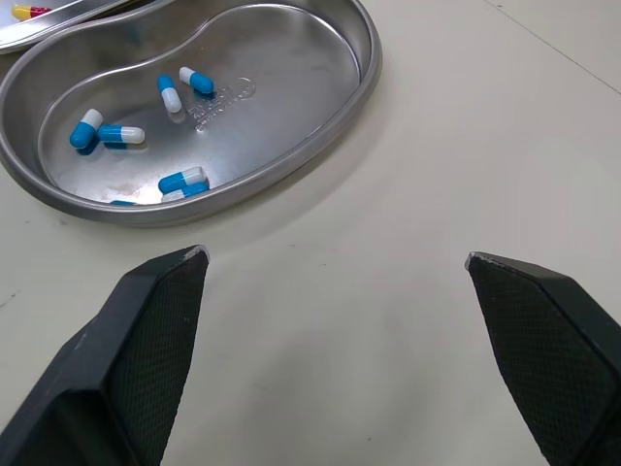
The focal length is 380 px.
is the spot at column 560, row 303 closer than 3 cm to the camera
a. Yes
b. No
b.
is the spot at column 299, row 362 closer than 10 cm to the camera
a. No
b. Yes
a.
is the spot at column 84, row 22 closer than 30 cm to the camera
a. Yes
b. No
a.
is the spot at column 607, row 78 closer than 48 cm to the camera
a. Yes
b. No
a.
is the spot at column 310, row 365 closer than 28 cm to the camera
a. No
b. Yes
b.
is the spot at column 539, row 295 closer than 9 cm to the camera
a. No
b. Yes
b.
